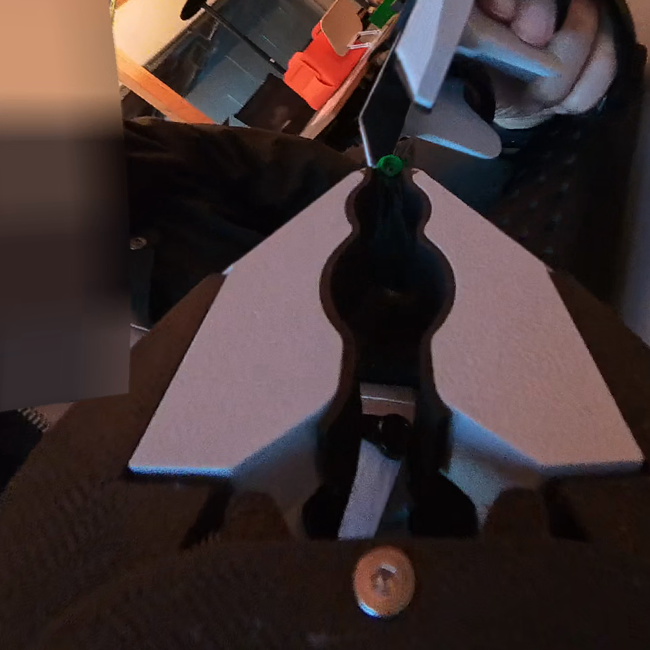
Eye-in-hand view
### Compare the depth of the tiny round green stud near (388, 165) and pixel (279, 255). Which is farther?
the tiny round green stud near (388, 165)

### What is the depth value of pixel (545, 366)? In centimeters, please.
8 cm

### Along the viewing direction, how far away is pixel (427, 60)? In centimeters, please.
14 cm

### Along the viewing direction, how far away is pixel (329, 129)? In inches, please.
102 in

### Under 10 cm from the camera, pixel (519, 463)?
yes

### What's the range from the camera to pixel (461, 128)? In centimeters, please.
19 cm

